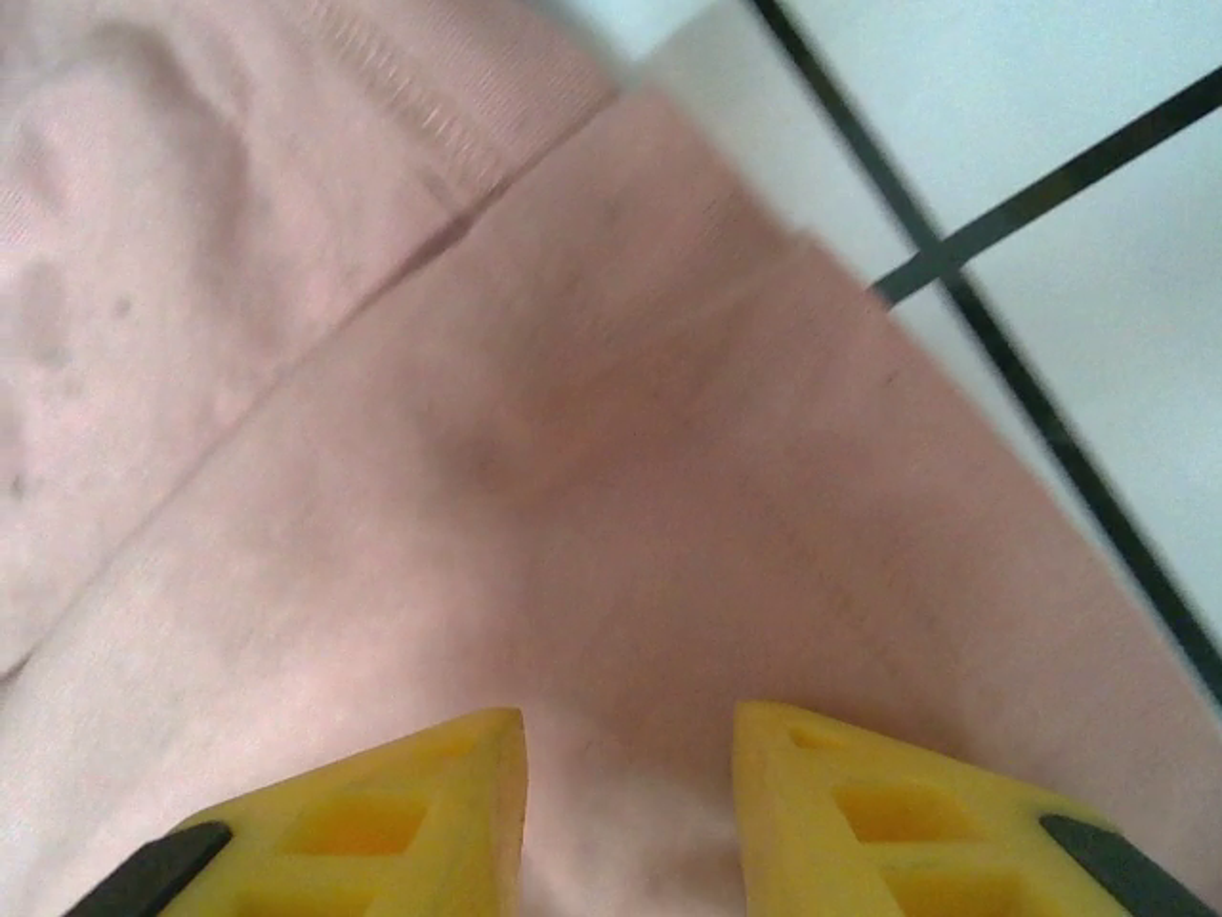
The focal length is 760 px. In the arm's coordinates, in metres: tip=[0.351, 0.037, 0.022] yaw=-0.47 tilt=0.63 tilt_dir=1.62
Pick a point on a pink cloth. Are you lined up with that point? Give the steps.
Pink cloth: at (430, 396)
Where the gripper would land if lowered straight down: (647, 727)
Offset right in the image ≈ -0.033 m
Offset up in the image ≈ 0.047 m
Image right, in the arm's axes = (cos(yaw), sin(yaw)) = (cos(-0.47), sin(-0.47)) = (0.892, -0.453)
Image up, in the arm's axes = (-sin(yaw), cos(yaw)) = (0.453, 0.892)
Move = offset right * image right + offset up * image up = -0.033 * (0.892, -0.453) + 0.047 * (0.453, 0.892) = (-0.008, 0.057) m
Target = tip + move = (0.351, 0.037) + (-0.008, 0.057) = (0.343, 0.094) m
Length of the move = sqrt((-0.008)^2 + 0.057^2) = 0.058 m
Lined up (within 0.02 m)? 0.058 >= 0.02, so no
